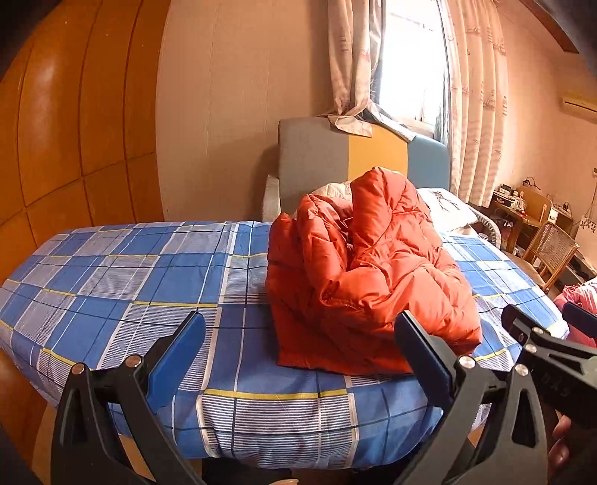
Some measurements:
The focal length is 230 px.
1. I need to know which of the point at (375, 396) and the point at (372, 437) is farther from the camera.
The point at (375, 396).
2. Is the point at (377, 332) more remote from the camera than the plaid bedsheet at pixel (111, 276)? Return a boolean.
False
